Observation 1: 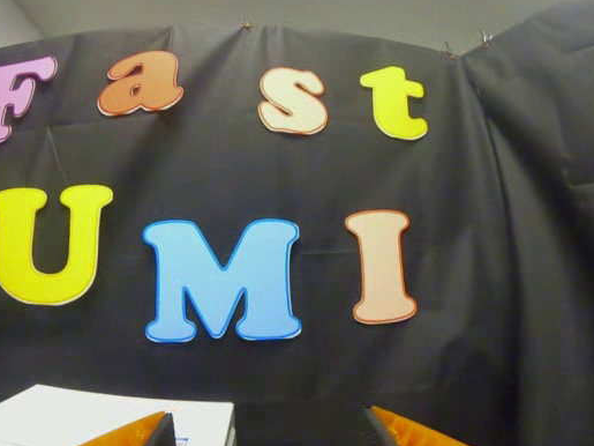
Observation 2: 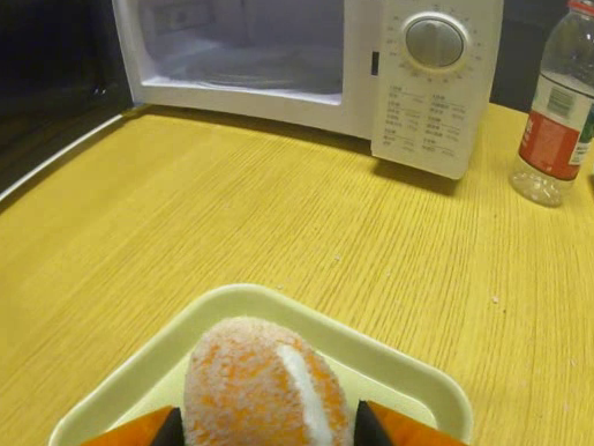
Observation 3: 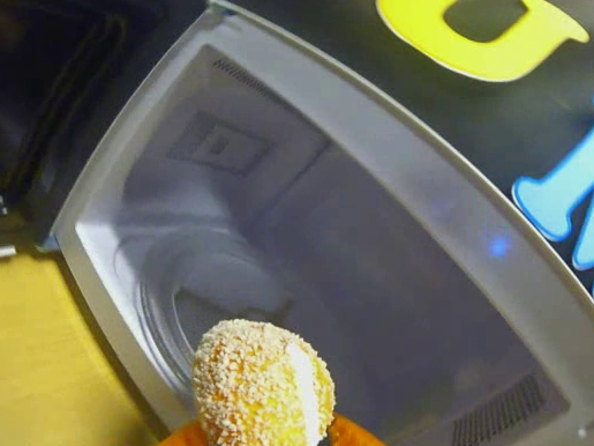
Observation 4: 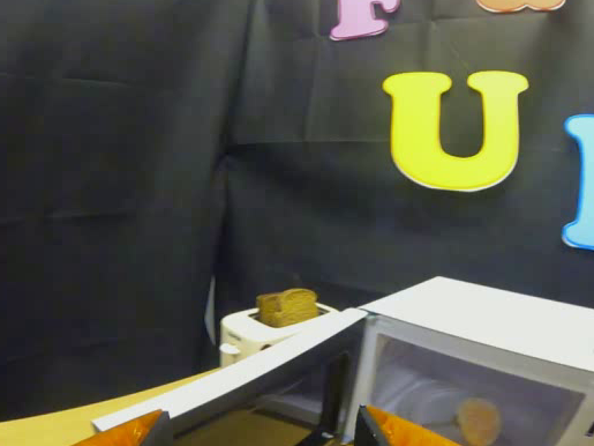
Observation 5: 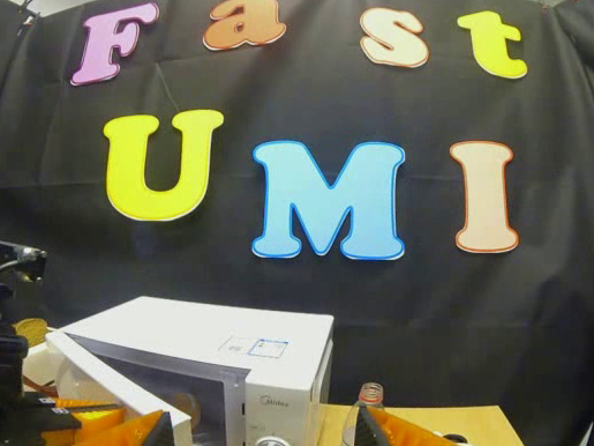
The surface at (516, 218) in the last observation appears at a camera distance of 73.0 cm.
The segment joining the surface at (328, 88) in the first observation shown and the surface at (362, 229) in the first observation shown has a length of 44.8 cm.
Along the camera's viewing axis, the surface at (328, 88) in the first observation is 93.3 cm out.
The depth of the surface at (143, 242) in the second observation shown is 22.9 cm.
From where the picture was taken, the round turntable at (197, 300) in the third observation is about 25.7 cm away.
